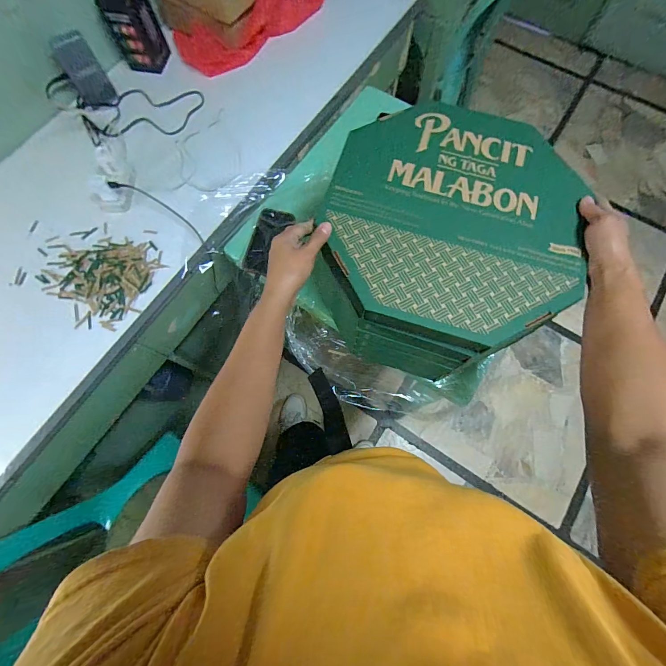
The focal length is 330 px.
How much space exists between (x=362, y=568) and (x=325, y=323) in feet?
1.73

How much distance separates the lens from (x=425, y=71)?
44.73 inches

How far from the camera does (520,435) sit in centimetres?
125.8

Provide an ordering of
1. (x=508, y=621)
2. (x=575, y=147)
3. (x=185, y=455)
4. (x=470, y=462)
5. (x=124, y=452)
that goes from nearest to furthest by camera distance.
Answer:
(x=508, y=621), (x=185, y=455), (x=124, y=452), (x=470, y=462), (x=575, y=147)

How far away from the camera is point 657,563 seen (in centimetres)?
20.4

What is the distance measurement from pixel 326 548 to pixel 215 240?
662mm

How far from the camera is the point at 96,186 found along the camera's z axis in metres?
0.70

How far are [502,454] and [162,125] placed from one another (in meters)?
1.50

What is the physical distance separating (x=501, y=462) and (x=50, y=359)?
156.2 cm

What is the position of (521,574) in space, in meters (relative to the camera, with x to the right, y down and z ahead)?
(0.115, 0.148, 0.202)

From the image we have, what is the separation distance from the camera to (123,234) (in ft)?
2.36

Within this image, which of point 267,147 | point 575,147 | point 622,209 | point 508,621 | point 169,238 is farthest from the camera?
point 575,147

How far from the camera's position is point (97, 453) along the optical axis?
2.632 feet

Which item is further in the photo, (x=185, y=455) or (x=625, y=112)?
(x=625, y=112)

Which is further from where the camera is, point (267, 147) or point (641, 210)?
point (641, 210)

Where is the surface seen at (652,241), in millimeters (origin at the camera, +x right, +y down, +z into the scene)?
(1410, -404, 1457)

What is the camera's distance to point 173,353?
2.835 ft

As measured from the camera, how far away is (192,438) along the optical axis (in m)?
0.34

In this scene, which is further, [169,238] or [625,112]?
[625,112]

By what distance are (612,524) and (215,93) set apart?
1.08m

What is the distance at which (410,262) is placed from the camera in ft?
1.42

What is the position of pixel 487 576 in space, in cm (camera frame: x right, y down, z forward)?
(9.4, 14.9, 20.2)

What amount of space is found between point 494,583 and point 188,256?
0.71 m
